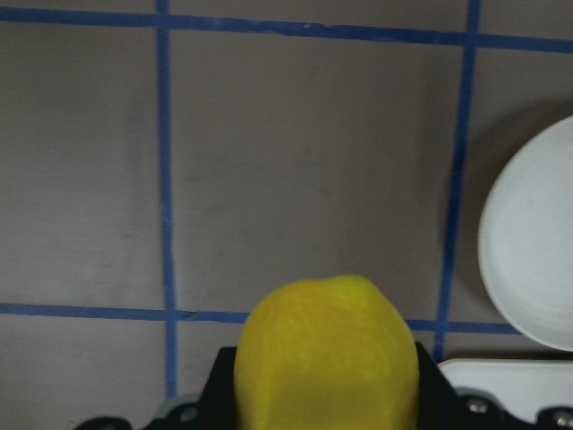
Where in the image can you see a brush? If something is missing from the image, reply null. null
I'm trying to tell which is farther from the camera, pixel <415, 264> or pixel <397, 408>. pixel <415, 264>
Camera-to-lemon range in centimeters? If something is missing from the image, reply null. 13cm
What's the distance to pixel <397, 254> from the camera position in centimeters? 35cm
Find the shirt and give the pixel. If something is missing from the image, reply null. null
